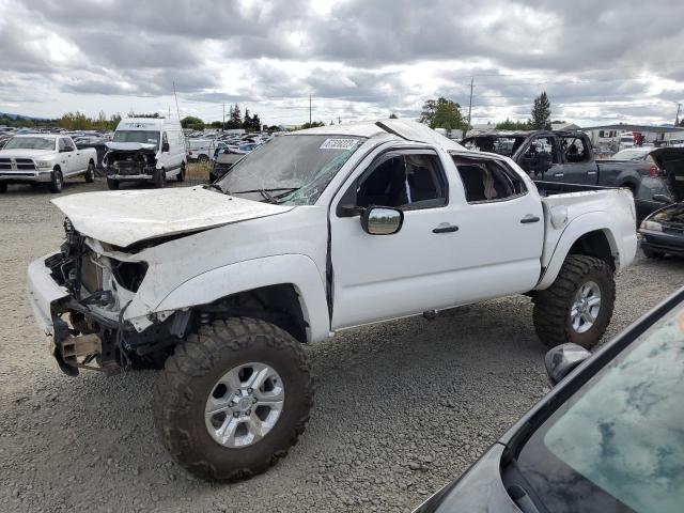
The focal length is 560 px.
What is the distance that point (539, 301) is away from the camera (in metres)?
4.87

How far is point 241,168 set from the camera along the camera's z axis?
4.62m

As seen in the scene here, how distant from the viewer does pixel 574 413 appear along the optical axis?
1.71 m

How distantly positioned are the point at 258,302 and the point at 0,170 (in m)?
14.9

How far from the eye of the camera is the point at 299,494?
9.96ft

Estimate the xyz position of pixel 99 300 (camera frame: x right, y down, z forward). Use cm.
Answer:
(-147, 27, 339)

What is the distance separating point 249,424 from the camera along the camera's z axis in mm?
3107

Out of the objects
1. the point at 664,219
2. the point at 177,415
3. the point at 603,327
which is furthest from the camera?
the point at 664,219

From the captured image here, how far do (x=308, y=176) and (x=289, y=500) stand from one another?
206cm

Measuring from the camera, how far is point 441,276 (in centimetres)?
404

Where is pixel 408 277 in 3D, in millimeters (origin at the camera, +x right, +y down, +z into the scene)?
(461, 144, 3855)

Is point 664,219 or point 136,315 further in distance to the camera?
point 664,219

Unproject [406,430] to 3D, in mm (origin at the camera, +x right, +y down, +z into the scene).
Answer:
(424, 1140, 3664)

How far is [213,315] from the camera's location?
3.34m

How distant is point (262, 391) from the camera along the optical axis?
10.5ft

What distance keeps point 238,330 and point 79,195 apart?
204 centimetres

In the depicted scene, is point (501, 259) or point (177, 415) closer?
point (177, 415)

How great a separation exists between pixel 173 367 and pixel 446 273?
6.74 feet

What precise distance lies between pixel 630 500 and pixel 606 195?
4254 millimetres

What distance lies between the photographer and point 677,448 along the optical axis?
1.49 metres

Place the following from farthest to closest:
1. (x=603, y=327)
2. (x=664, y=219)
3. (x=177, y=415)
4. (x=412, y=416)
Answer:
(x=664, y=219), (x=603, y=327), (x=412, y=416), (x=177, y=415)

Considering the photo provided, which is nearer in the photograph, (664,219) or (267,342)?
(267,342)

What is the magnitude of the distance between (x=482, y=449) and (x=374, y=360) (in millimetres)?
1435
